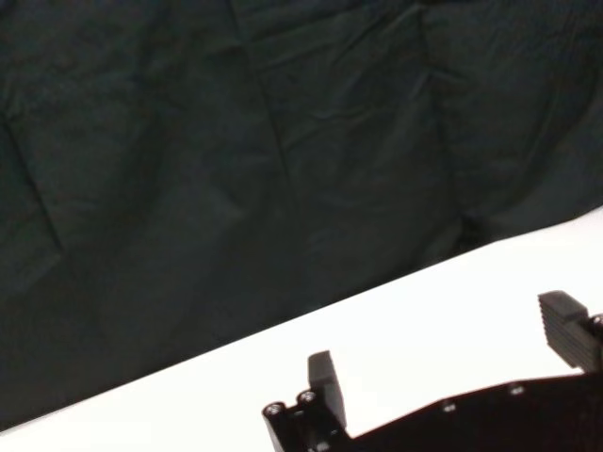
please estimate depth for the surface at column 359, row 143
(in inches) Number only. 21.2
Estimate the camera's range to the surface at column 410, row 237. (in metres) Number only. 0.591
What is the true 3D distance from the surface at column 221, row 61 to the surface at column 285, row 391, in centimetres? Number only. 27.5
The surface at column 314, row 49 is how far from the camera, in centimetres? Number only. 49.5
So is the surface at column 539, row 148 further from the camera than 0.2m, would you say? Yes.
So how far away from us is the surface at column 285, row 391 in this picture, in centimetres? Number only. 44.8
